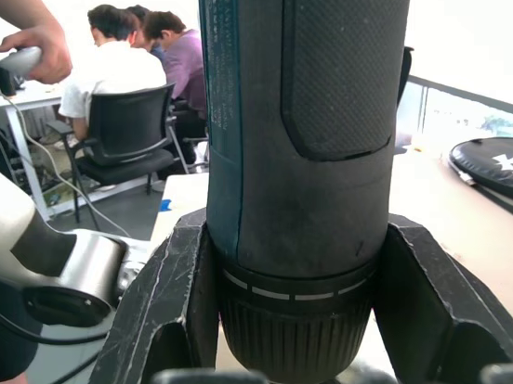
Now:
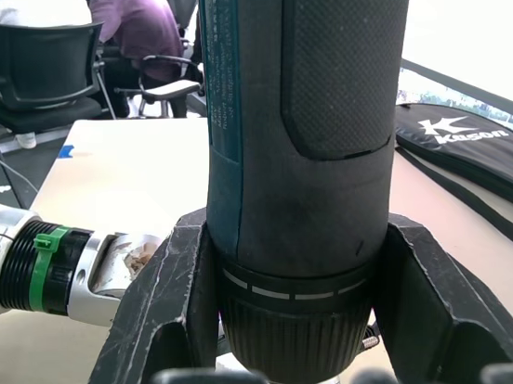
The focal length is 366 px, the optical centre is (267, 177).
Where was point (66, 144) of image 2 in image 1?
[164, 198]
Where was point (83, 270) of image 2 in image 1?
hidden
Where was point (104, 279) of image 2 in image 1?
hidden
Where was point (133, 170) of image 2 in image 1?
hidden
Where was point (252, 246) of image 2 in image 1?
on the gripper
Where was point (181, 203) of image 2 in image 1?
hidden
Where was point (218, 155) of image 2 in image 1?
on the gripper
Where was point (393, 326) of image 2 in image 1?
on the gripper
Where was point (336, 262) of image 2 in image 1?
on the gripper
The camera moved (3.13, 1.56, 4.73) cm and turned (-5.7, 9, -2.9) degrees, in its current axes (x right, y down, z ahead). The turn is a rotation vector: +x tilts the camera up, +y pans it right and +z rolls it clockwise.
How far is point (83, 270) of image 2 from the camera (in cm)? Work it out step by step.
Match in image 1: hidden, so can't triangulate
Depth by eye ≈ 21.8 cm
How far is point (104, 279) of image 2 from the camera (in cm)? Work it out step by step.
Match in image 1: hidden, so can't triangulate
Depth by eye ≈ 21.9 cm
